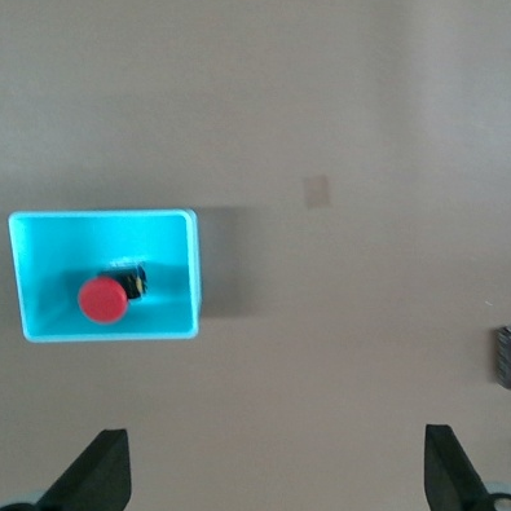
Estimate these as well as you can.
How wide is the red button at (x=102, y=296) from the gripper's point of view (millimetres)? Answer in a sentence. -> To grasp the red button at (x=102, y=296), the gripper must open about 38 mm.
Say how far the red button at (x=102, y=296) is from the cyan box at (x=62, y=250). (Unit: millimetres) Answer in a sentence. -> distance from the red button at (x=102, y=296) to the cyan box at (x=62, y=250) is roughly 101 mm
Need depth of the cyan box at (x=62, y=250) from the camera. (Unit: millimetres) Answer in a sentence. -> The image puts the cyan box at (x=62, y=250) at a depth of 474 mm.
